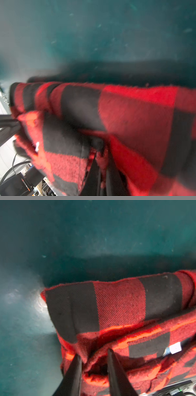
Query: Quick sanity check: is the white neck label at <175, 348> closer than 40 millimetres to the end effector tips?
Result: No.
